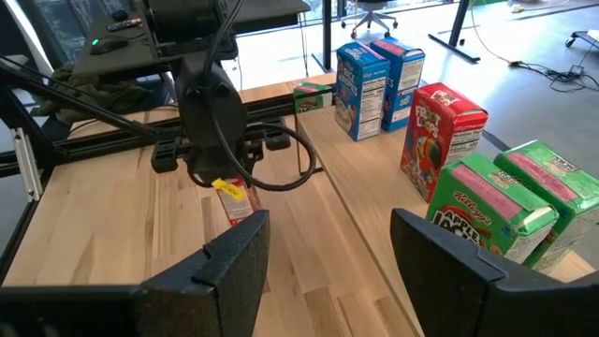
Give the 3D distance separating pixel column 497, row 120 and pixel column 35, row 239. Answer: They're about 2.535 metres apart.
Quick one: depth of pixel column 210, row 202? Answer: 0.589 metres from the camera.
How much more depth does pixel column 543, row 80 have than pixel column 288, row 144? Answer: 2.144 metres.
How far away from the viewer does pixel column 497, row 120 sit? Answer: 2.175 metres or so.
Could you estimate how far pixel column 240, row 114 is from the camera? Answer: The depth is 0.291 metres.
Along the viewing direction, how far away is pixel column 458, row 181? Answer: 0.236 metres, roughly.
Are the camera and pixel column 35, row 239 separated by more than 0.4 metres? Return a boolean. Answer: True
